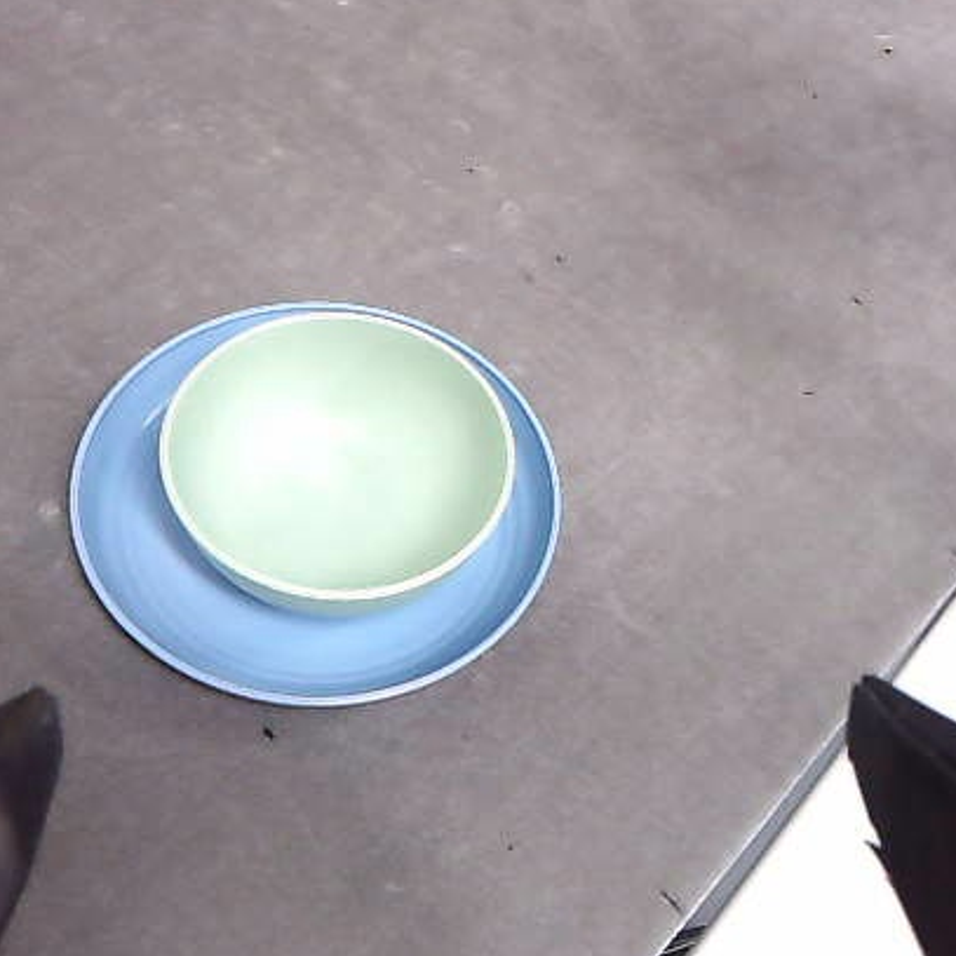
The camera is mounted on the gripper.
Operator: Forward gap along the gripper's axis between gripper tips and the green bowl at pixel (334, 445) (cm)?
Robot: 34.7 centimeters.
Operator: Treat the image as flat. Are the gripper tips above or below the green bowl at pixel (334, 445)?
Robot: Below.
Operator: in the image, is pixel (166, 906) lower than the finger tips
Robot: Yes.
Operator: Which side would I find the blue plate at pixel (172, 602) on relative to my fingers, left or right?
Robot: Left.
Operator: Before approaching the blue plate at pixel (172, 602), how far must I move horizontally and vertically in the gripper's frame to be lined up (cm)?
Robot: 11.5 centimeters left, 13.1 centimeters down.
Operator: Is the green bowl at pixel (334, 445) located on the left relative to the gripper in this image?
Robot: Yes.
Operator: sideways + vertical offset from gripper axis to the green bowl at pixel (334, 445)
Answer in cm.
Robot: 5.8 centimeters left, 9.2 centimeters down.
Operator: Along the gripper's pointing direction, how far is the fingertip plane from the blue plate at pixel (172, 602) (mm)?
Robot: 270 millimeters.
